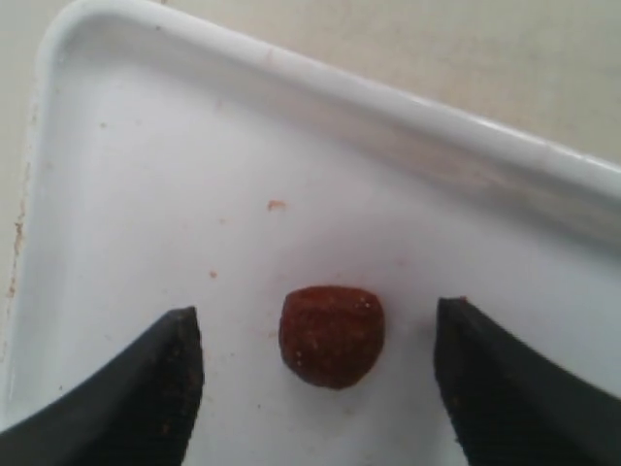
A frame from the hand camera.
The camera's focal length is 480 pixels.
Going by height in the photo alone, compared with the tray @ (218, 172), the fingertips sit lower.
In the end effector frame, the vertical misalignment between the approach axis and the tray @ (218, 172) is 3.1 cm up.
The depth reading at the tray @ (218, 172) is 14.8 cm.
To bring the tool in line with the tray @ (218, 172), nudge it left.
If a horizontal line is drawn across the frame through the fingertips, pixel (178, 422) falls below it.
